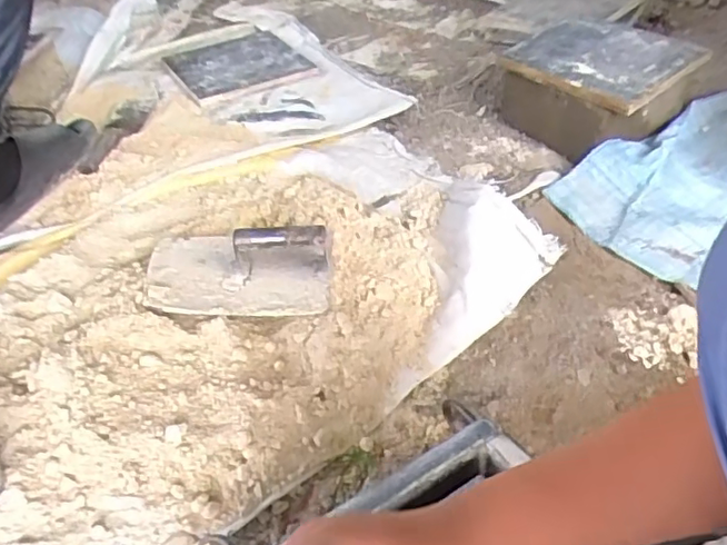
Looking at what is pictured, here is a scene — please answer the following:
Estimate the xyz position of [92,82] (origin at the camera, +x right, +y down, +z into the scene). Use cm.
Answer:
(-51.6, -36.1, 125.8)

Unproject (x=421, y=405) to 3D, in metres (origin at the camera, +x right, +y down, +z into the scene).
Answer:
(0.061, 0.140, 0.694)

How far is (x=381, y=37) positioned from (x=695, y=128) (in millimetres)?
653

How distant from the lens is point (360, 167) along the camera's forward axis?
1.002 meters

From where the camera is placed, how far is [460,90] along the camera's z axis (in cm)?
121.4

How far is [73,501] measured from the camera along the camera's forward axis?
0.615 metres

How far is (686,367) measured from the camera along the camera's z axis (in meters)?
0.724

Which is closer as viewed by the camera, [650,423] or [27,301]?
[650,423]

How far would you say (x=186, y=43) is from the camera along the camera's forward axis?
1.330m

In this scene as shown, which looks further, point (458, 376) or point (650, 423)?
point (458, 376)

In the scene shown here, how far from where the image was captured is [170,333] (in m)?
0.751

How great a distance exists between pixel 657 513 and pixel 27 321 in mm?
697

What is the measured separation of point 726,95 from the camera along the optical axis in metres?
1.155

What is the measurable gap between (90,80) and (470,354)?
3.083ft

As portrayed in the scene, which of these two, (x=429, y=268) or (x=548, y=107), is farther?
(x=548, y=107)

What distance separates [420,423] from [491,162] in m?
0.504

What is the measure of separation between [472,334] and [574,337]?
0.119 m

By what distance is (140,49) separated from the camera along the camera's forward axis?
1.291 meters

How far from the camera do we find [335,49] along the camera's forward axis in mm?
1369

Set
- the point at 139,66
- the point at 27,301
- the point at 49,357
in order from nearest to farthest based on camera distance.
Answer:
1. the point at 49,357
2. the point at 27,301
3. the point at 139,66

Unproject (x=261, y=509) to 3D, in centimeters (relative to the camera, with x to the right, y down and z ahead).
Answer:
(-9.4, 22.0, 61.3)

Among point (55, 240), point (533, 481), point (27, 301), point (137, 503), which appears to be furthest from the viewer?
point (55, 240)

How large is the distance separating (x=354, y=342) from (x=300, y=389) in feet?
0.267
